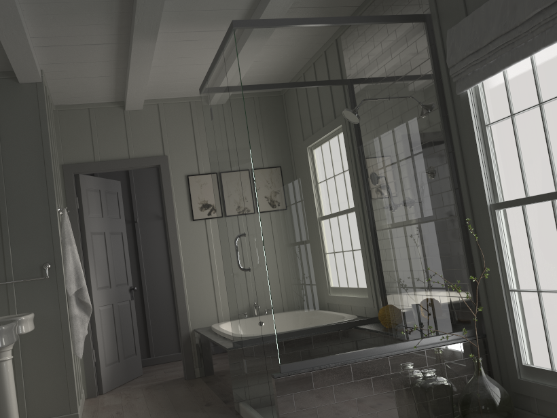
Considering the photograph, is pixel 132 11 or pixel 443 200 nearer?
pixel 443 200

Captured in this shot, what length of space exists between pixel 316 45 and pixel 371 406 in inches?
78.2

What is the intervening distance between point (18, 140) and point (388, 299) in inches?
123

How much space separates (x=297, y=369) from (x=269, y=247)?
2.13ft

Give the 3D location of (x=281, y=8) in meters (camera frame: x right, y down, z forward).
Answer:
(0.02, -1.34, 4.00)

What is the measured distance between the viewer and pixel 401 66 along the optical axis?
3524mm

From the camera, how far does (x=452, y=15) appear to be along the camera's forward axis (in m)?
3.37

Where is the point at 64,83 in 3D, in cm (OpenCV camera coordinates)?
(-186, -109, 515)

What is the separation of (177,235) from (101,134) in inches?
48.6

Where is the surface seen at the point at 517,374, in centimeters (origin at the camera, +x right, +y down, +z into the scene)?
(124, 86, 318)

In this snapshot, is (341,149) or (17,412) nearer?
(341,149)

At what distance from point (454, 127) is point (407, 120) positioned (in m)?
0.27

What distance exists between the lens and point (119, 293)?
20.2ft

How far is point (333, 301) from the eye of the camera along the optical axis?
325 cm

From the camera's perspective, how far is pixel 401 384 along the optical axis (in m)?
3.25

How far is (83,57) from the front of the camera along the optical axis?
4.60m

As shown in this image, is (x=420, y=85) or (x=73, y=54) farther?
(x=73, y=54)

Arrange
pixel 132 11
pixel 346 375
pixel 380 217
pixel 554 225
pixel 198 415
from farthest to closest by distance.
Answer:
pixel 198 415
pixel 132 11
pixel 380 217
pixel 346 375
pixel 554 225

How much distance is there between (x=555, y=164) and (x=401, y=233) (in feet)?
2.94

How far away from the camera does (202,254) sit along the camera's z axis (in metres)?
5.97

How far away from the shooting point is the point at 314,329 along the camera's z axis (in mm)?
3199

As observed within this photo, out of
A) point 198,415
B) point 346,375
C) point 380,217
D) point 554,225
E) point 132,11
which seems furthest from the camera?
point 198,415

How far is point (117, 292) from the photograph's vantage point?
613cm
